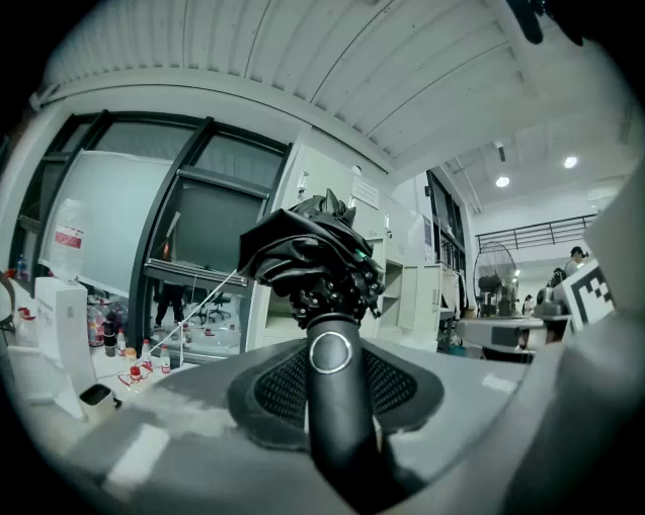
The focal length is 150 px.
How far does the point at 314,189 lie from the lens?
688 millimetres

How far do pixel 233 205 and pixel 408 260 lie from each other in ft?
4.877

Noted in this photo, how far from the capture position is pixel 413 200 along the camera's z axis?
1.938 meters

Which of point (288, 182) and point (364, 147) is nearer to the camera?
point (288, 182)

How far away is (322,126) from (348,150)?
14.73 inches

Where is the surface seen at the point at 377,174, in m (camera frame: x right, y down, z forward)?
(0.643, -0.985, 1.619)

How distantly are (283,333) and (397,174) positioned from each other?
6.537 feet

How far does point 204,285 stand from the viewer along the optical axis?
3.199 feet

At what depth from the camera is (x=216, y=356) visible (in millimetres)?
1043

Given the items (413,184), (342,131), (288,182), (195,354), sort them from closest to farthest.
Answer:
(288,182), (195,354), (342,131), (413,184)

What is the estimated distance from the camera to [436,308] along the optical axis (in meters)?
0.742

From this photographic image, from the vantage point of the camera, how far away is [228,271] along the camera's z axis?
116.5cm

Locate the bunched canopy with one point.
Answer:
(307, 250)

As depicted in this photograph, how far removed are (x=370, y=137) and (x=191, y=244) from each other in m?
2.103

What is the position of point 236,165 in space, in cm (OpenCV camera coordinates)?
(-84.2, -90.1, 125.2)

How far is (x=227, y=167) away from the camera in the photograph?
121.2 cm

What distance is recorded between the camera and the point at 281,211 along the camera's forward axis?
0.102m

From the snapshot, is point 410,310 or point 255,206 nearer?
point 410,310
